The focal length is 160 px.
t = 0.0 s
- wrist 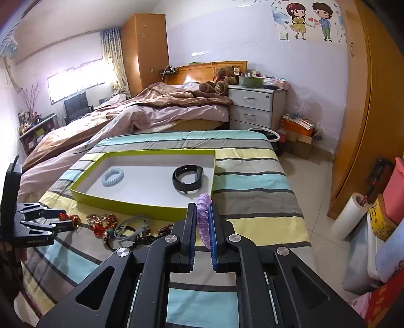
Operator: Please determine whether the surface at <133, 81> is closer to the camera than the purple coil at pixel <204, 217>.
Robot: no
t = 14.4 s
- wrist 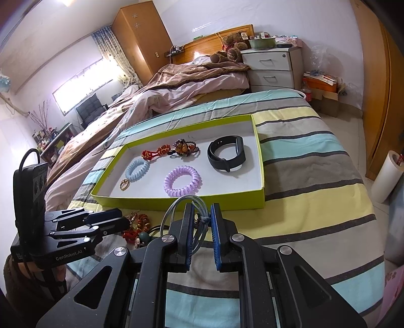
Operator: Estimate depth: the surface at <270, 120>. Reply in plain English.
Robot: Estimated at 257mm.
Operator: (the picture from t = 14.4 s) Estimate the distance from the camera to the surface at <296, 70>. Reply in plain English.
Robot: About 817mm.
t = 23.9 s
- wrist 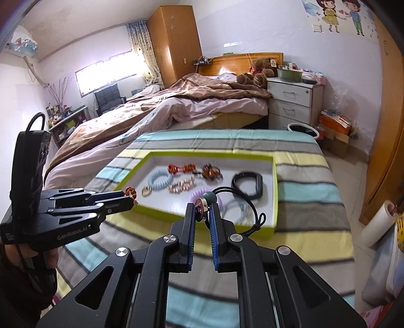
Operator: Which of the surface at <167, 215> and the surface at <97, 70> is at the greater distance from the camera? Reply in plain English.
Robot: The surface at <97, 70> is farther.
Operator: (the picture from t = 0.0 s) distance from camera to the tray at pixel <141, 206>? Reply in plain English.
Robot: Looks like 196mm.
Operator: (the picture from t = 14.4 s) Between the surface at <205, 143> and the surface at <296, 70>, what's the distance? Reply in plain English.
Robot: Somewhere around 1129mm.
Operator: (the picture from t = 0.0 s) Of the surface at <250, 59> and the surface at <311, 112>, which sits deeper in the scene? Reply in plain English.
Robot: Farther: the surface at <250, 59>
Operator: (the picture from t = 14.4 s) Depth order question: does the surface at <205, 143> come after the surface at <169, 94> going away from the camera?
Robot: no
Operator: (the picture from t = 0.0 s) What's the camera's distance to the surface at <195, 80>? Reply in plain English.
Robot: About 1850mm from the camera.
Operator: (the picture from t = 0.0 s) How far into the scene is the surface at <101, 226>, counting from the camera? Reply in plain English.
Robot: Estimated at 194mm.
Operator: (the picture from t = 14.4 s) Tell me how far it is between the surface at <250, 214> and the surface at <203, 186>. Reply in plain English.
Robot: Around 72mm, point to point.
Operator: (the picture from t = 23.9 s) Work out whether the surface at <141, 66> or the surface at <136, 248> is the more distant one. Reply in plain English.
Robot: It would be the surface at <141, 66>.
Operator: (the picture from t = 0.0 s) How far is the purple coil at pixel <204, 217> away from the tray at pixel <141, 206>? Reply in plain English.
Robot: Estimated: 111mm.
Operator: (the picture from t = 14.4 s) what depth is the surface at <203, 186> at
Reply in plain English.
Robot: About 201mm from the camera.
